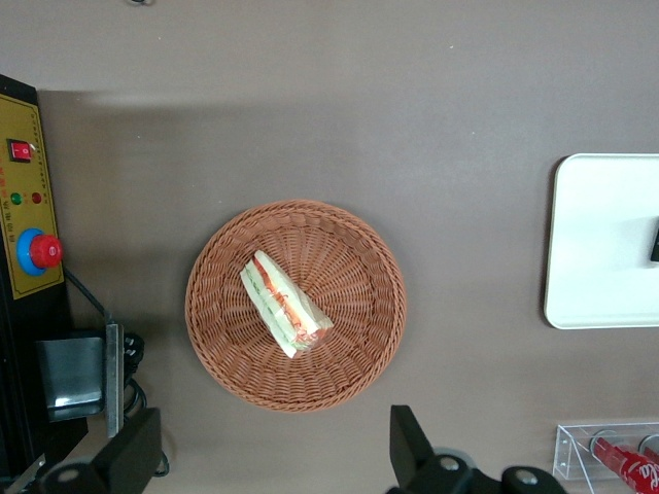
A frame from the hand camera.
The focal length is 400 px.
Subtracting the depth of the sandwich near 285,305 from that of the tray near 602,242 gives twelve centimetres.
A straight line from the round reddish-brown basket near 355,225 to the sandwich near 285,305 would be fourteen centimetres long.
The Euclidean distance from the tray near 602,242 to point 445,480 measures sixty-four centimetres.
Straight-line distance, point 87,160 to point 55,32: sixteen centimetres.
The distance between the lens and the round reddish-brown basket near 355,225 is fifty-two centimetres.
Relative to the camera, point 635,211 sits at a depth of sixty centimetres.
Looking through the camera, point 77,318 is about fifty-seven centimetres away.
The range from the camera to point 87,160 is fifty-four centimetres.
